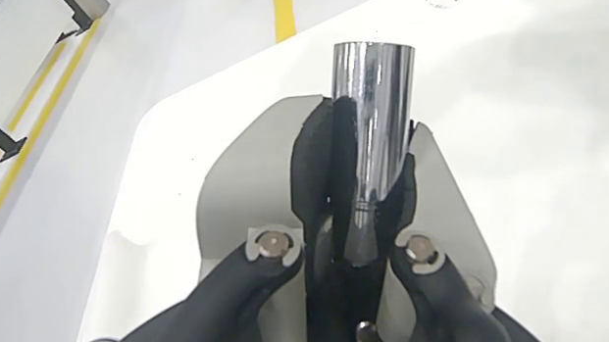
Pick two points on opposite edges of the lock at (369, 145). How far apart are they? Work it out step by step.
Physical size: about 5.2 cm
Edge pixels: (364, 265), (374, 41)
Size in pixels = sqrt((374 - 364)^2 + (265 - 41)^2) = 224 px
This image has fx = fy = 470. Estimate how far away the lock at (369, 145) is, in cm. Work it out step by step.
Depth = focal length * physical size / size in pixels = 470 * 5.2 / 224 = 10.9 cm
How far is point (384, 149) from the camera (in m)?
0.107
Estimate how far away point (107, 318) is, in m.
0.397
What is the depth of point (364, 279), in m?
0.109
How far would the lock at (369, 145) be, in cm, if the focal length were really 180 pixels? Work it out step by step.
Depth = focal length * physical size / size in pixels = 180 * 5.2 / 224 = 4.2 cm
